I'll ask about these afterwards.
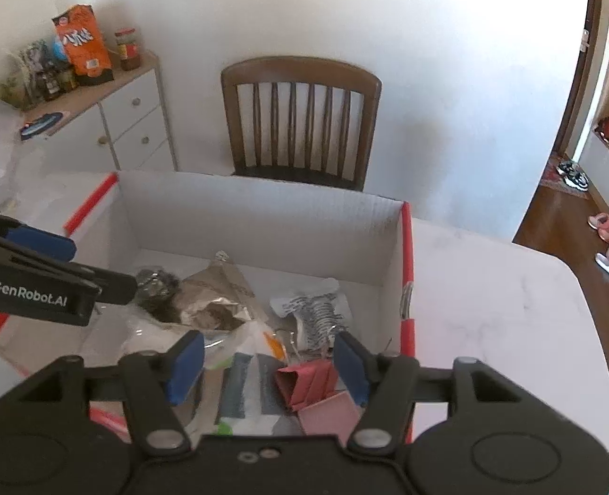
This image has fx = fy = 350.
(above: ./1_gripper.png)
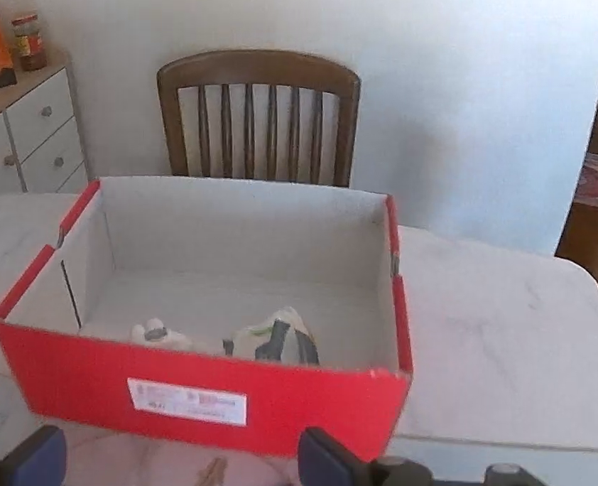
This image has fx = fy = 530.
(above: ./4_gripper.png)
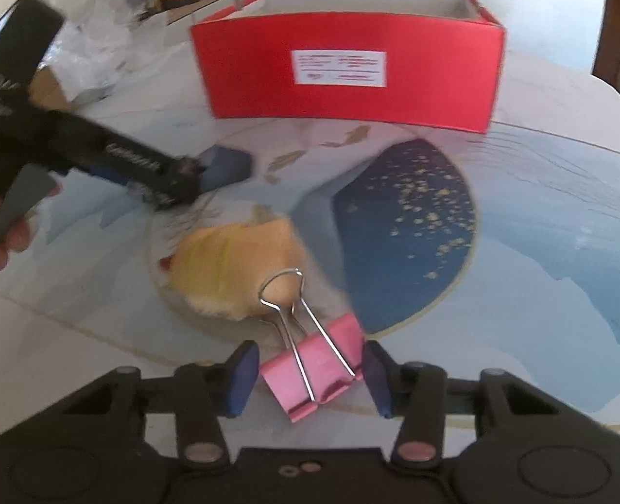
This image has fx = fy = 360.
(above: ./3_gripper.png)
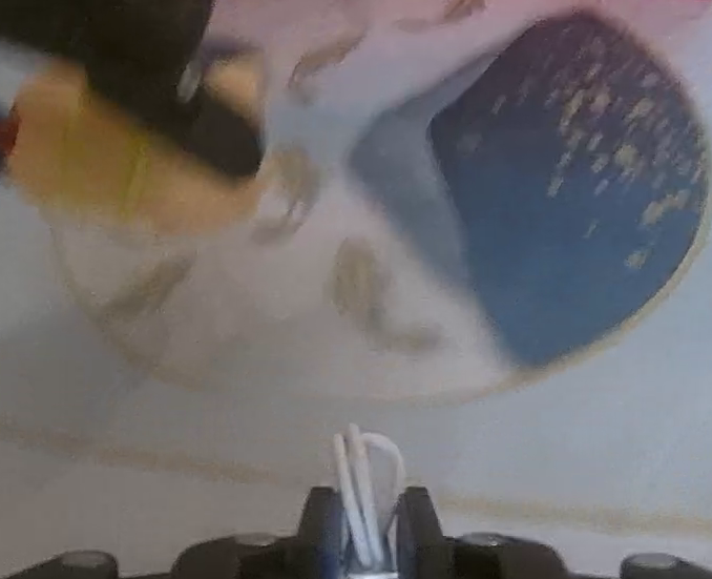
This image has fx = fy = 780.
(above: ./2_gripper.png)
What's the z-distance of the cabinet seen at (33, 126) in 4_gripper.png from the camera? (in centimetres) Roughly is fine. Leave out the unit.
103

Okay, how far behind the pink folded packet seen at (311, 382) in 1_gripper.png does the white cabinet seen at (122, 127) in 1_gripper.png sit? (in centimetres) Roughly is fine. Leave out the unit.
62

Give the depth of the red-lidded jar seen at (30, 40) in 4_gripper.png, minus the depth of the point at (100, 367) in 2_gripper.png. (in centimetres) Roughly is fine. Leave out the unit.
84

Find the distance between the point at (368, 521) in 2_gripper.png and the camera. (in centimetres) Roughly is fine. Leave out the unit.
14

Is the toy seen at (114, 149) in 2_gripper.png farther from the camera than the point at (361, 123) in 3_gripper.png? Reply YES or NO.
NO

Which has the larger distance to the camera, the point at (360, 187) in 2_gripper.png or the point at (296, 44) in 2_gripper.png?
point at (296, 44) in 2_gripper.png

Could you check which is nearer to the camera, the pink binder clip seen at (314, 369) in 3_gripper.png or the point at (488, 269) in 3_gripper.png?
pink binder clip seen at (314, 369) in 3_gripper.png

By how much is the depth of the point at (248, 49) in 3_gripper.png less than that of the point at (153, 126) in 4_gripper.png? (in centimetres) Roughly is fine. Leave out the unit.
98

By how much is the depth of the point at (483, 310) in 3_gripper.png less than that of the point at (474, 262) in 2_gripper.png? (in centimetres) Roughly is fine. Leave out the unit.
5

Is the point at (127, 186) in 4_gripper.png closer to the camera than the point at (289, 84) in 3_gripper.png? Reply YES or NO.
NO

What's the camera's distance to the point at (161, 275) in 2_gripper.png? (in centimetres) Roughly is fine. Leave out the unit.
24

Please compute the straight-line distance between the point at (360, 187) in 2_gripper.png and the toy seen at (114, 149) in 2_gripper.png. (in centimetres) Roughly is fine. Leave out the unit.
10

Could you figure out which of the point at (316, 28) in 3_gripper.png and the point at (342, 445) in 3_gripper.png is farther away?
point at (316, 28) in 3_gripper.png

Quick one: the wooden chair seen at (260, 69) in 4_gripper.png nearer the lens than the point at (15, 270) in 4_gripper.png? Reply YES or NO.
NO

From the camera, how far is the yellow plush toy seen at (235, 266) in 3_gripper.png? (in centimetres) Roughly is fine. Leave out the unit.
16

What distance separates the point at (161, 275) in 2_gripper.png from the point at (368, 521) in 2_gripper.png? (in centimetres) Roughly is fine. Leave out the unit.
13

